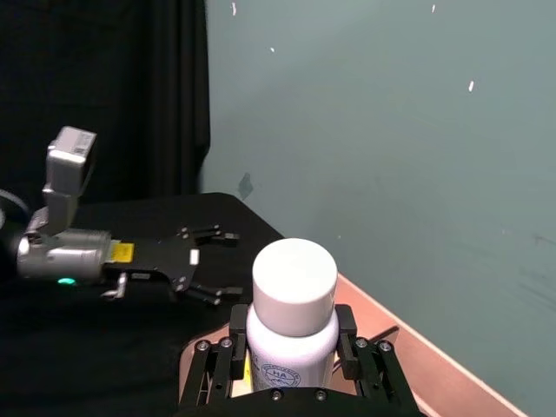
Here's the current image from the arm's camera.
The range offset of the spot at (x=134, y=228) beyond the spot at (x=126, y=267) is 0.345 m.
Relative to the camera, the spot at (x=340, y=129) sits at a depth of 0.588 m.
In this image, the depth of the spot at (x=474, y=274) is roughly 0.434 m.
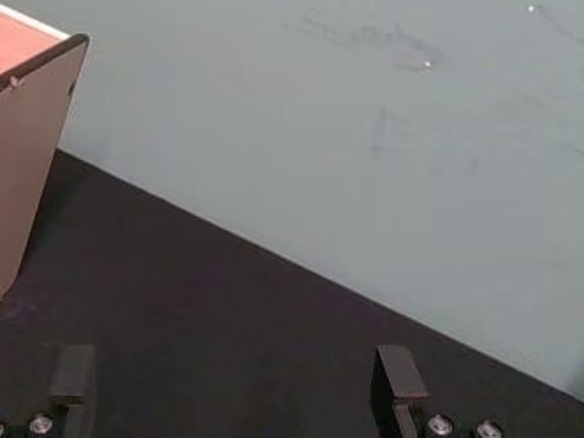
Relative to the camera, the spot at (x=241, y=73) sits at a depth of 0.438 m.
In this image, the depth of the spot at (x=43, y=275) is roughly 0.354 m.
